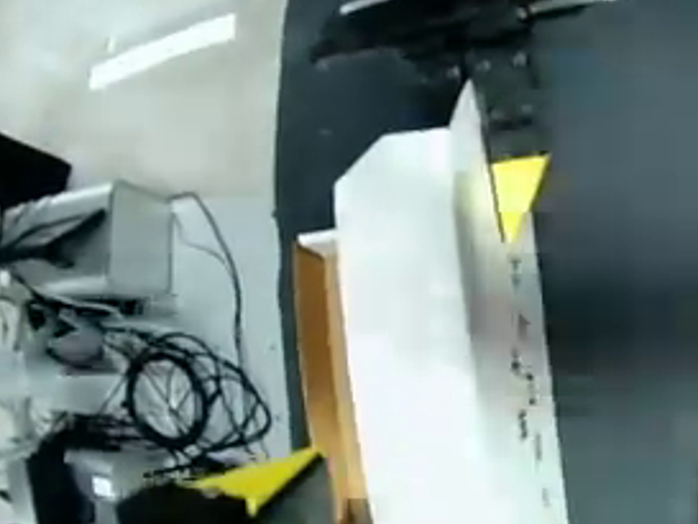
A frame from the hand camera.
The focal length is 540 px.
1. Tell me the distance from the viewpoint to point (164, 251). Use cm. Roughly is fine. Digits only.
118
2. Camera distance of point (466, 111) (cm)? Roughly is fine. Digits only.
19
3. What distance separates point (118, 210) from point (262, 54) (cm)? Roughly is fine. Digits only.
58
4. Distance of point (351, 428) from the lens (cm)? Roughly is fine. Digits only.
35
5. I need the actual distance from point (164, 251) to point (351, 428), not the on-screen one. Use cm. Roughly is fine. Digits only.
95
